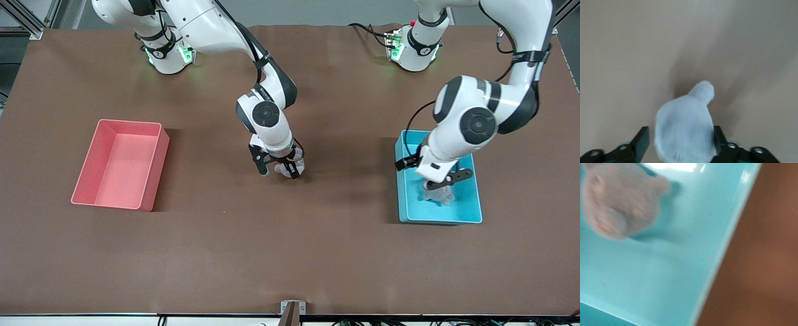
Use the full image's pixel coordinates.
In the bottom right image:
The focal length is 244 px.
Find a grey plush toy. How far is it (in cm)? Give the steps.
Pixel: (619, 202)
Opposite edges: (590, 224), (633, 163)
Span in pixels = sqrt((633 - 590)^2 + (224 - 163)^2) = 75 px
Real span: about 8.2 cm
Distance from the camera = focal length * real span / span in pixels = 244 * 8.2 / 75 = 26.7 cm
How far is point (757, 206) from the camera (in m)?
0.305
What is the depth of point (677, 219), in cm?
32.0
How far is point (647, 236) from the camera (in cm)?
33.1
